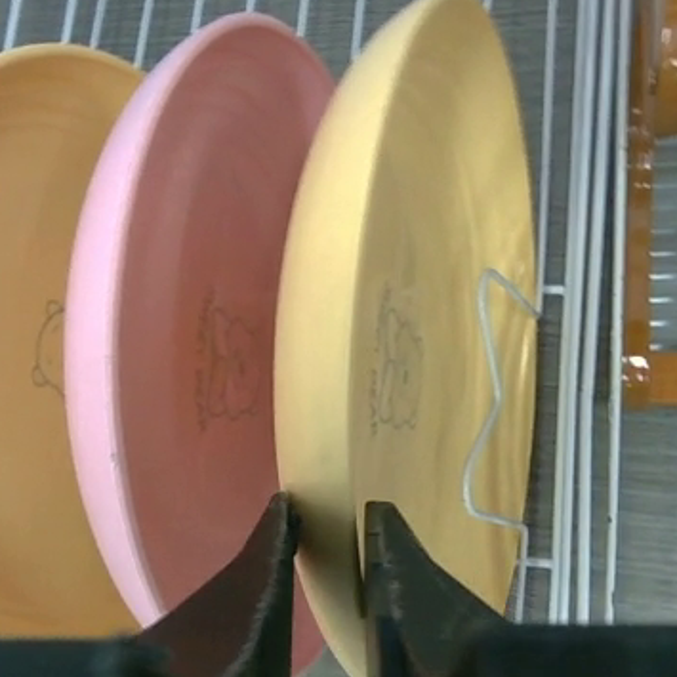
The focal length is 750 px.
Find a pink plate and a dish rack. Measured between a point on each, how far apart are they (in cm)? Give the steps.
Pink plate: at (189, 201), depth ≈ 18.3 cm
Dish rack: at (563, 12), depth ≈ 34.0 cm
Difference across the image ≈ 19.1 cm
Depth difference = 34.0 − 18.3 = 15.7 cm
Straight-line distance = √(difference across the image² + depth difference²) = √(19.1² + 15.7²) = 24.7 cm
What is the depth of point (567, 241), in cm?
32.1
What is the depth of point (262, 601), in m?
0.092
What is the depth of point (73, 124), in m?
0.238
